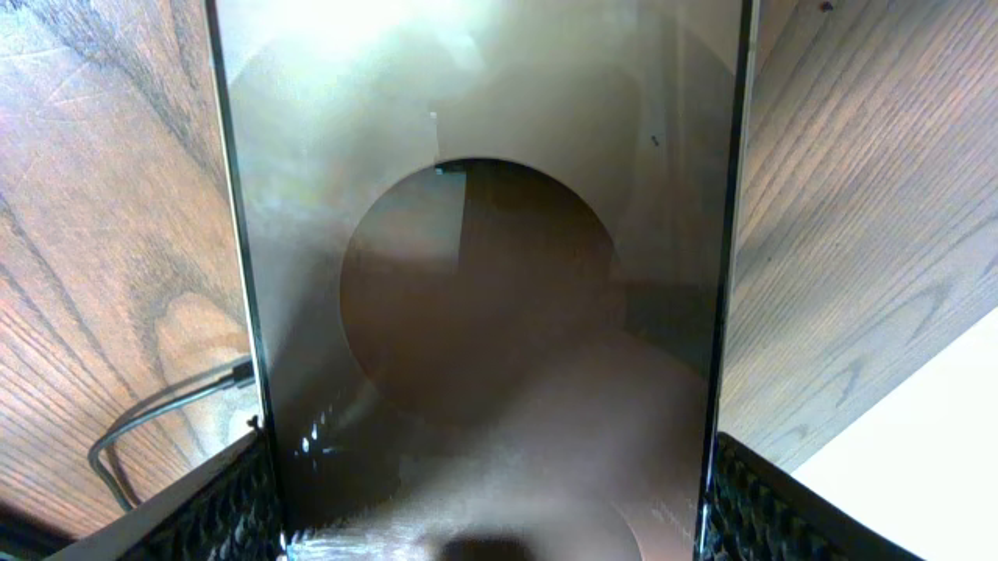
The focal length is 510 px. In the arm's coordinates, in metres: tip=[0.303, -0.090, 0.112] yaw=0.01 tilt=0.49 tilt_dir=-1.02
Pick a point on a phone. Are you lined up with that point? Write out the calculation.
Phone: at (484, 145)
Where the gripper would land: (497, 460)
Offset right in the image ≈ 0.005 m (measured parallel to the ground, though from here the point appears left of the landing spot)
Offset up in the image ≈ 0.049 m
Image right, in the arm's axes = (cos(yaw), sin(yaw)) = (cos(0.01), sin(0.01)) = (1.000, 0.010)
Image up, in the arm's axes = (-sin(yaw), cos(yaw)) = (-0.010, 1.000)
Move = offset right × image right + offset up × image up = 0.005 × (1.000, 0.010) + 0.049 × (-0.010, 1.000) = (0.005, 0.049) m
New position = tip + move = (0.303, -0.090) + (0.005, 0.049) = (0.308, -0.041) m
Length of the move = √(0.005² + 0.049²) = 0.049 m
Lined up (within 0.02 m)? 0.049 ≥ 0.02, so no
